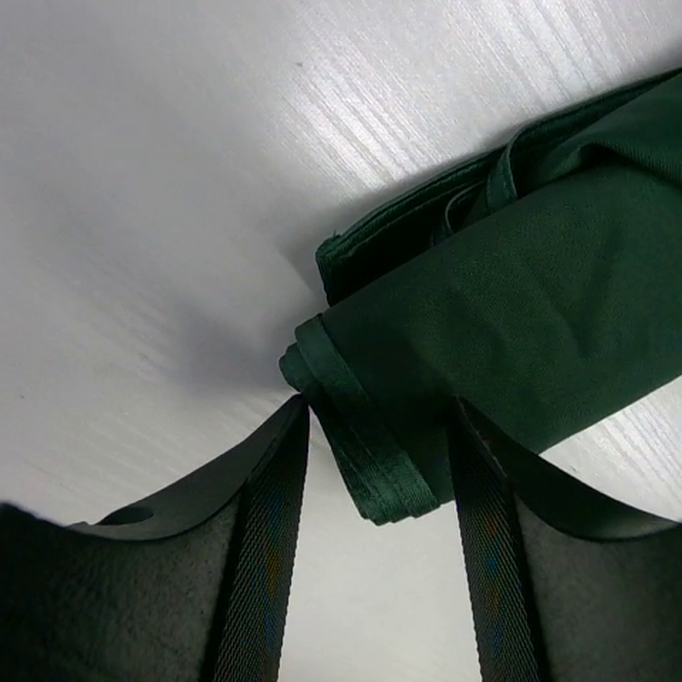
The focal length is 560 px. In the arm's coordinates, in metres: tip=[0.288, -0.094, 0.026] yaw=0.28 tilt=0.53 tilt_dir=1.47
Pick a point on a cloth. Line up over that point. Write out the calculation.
Cloth: pixel (658, 220)
Going straight down, the gripper lands at: (376, 412)
Offset right in the picture ≈ 0.072 m
Offset up in the picture ≈ 0.049 m
Picture right, in the arm's axes = (cos(yaw), sin(yaw)) = (cos(0.28), sin(0.28)) = (0.961, 0.276)
Picture up, in the arm's axes = (-sin(yaw), cos(yaw)) = (-0.276, 0.961)
Move = offset right · picture right + offset up · picture up = 0.072 · (0.961, 0.276) + 0.049 · (-0.276, 0.961) = (0.056, 0.067) m
New position = tip + move = (0.288, -0.094) + (0.056, 0.067) = (0.344, -0.027) m
Distance to move = √(0.056² + 0.067²) = 0.087 m
Already lined up (within 0.02 m)? 0.087 ≥ 0.02, so no
